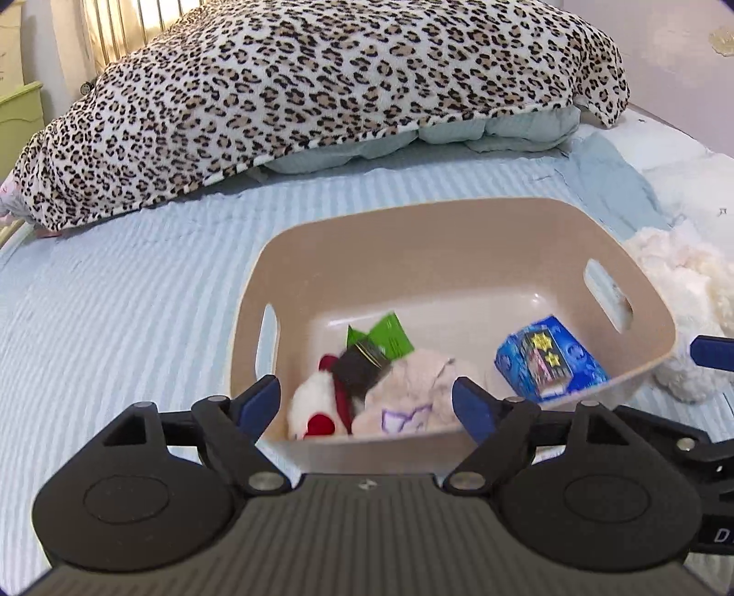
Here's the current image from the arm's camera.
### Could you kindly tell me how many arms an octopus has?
An octopus has eight arms.

### Depth of the striped light blue sheet at (115, 321) from the viewer, in cm? Format: JSON
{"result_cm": 36.0}

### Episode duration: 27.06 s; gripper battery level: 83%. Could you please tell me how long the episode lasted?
The episode lasted 27.06 seconds.

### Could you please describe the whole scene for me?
A robot gripper with dark jaws is in front of an open plastic container that holds a few small items. The container rests on a bed with a striped sheet, and a large animal-print cover is bunched up behind it. Some fluffy white material lies off to the right.

### The leopard-print blanket at (321, 92) is how far from the camera, in cm? Format: JSON
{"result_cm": 48.2}

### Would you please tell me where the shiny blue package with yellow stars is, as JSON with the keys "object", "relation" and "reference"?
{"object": "shiny blue package", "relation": "in", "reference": "beige plastic basket"}

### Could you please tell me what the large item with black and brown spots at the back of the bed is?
A leopard-print blanket or cover.

